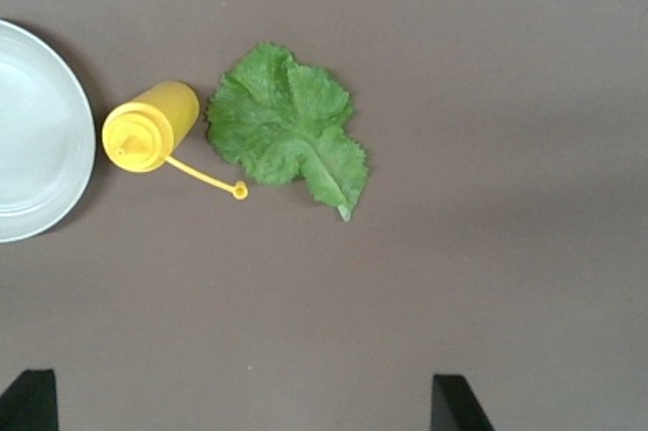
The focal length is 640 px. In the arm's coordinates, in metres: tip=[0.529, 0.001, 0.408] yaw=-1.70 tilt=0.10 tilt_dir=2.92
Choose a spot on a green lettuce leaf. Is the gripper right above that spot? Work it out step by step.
Green lettuce leaf: pixel (278, 113)
Where the gripper would land: (278, 126)
Error right in the picture ≈ -0.001 m
Error up in the picture ≈ 0.012 m
Picture right, in the arm's axes = (cos(yaw), sin(yaw)) = (cos(-1.70), sin(-1.70)) = (-0.129, -0.992)
Picture up, in the arm's axes = (-sin(yaw), cos(yaw)) = (0.992, -0.129)
Move = error right * picture right + error up * picture up = -0.001 * (-0.129, -0.992) + 0.012 * (0.992, -0.129) = (0.012, -0.001) m
Goal = tip + move = (0.529, 0.001) + (0.012, -0.001) = (0.541, 0.000) m
Length of the move = sqrt(0.012^2 + (-0.001)^2) = 0.012 m
Lined up (within 0.02 m)? 0.012 < 0.02, so yes
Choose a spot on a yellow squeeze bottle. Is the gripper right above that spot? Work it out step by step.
Yellow squeeze bottle: pixel (146, 127)
Where the gripper would land: (278, 126)
Error right in the picture ≈ -0.082 m
Error up in the picture ≈ 0.025 m
Picture right, in the arm's axes = (cos(yaw), sin(yaw)) = (cos(-1.70), sin(-1.70)) = (-0.129, -0.992)
Picture up, in the arm's axes = (-sin(yaw), cos(yaw)) = (0.992, -0.129)
Move = error right * picture right + error up * picture up = -0.082 * (-0.129, -0.992) + 0.025 * (0.992, -0.129) = (0.035, 0.078) m
Goal = tip + move = (0.529, 0.001) + (0.035, 0.078) = (0.564, 0.079) m
Length of the move = sqrt(0.035^2 + 0.078^2) = 0.085 m
Lined up (within 0.02 m)? 0.085 >= 0.02, so no
